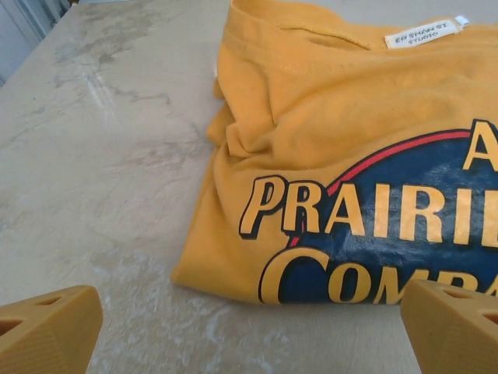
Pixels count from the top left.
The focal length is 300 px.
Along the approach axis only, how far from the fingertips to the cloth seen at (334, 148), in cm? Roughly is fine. 7
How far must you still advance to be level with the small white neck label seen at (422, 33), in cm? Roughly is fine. 14
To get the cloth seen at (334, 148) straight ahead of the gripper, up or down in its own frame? up
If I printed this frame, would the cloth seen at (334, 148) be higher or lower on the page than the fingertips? higher
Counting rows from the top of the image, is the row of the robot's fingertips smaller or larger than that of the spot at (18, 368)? smaller
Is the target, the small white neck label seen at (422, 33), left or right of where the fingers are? right
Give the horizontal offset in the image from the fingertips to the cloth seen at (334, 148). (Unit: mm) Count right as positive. +42
